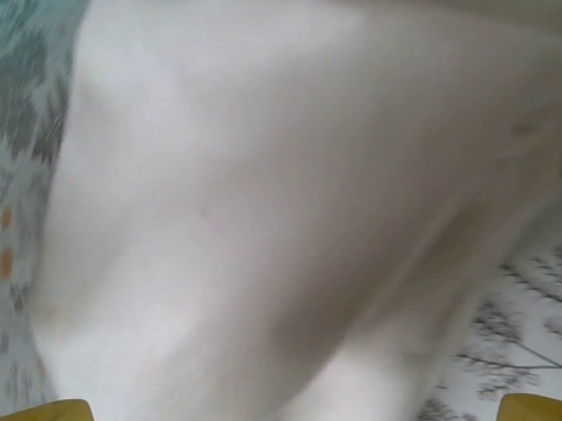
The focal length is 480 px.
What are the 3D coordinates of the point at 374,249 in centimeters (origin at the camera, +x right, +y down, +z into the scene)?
(2.4, 1.0, 12.1)

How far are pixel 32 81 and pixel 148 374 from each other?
0.31 m

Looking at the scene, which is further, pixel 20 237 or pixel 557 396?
pixel 20 237

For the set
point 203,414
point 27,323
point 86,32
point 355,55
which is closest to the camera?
point 355,55

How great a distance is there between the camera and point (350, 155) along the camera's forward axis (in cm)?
11.9

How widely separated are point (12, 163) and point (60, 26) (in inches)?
4.76

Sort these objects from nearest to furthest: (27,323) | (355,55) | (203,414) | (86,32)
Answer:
(355,55) < (203,414) < (86,32) < (27,323)

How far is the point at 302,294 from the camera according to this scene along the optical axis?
128mm

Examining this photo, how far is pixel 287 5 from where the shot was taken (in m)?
0.12

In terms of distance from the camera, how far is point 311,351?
0.421 ft

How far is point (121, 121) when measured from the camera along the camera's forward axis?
0.518 ft

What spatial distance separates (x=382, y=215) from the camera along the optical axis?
119 mm

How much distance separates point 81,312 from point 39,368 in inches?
8.02

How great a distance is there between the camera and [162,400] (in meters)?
0.15

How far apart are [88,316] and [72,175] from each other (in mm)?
52

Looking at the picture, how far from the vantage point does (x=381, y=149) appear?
117mm

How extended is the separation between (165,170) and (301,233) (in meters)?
0.05

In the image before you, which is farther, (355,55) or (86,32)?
(86,32)

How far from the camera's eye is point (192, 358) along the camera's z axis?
5.72 inches

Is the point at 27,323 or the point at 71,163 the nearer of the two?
the point at 71,163

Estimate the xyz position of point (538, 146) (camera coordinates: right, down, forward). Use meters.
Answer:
(0.068, -0.017, 0.124)

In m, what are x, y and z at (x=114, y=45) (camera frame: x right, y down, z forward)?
(-0.052, -0.052, 0.153)

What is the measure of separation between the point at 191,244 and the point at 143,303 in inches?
1.21
